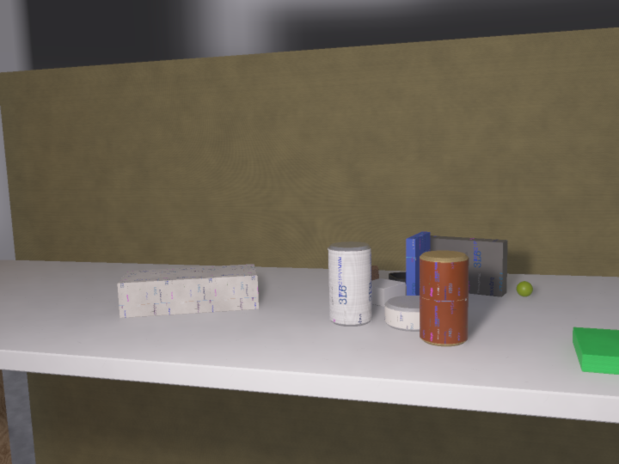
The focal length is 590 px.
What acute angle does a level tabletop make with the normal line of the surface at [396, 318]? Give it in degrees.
0°.
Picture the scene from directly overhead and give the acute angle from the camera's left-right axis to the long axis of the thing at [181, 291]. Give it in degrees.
8°.
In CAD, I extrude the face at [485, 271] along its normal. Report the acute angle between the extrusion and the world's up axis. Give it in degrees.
90°.
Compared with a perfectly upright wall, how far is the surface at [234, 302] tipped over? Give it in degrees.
0°.
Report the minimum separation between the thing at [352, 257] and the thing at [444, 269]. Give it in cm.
9.3 cm.
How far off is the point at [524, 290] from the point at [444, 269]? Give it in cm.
32.3 cm.
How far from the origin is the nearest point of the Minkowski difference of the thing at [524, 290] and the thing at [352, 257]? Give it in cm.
29.1 cm.
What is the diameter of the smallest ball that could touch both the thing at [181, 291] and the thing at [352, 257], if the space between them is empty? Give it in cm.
14.1 cm.
